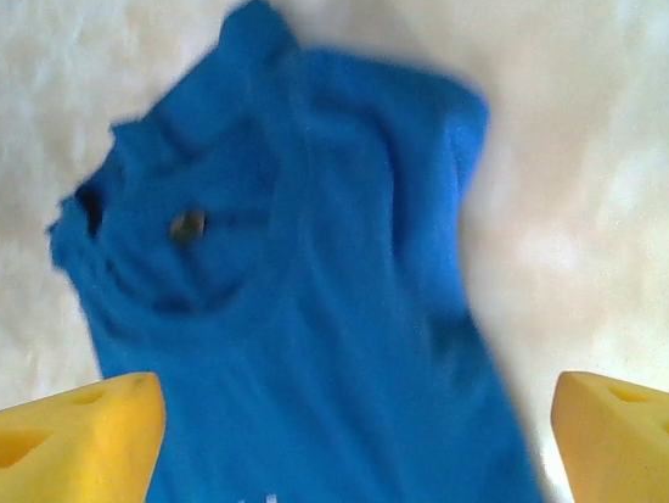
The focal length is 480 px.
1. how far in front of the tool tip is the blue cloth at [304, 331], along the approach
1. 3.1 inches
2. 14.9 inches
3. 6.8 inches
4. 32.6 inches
1
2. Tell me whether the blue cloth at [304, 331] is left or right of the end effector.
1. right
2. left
2
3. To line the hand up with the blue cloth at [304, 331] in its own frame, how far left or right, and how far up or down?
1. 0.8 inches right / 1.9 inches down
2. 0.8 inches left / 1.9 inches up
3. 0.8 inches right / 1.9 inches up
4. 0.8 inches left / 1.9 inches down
4
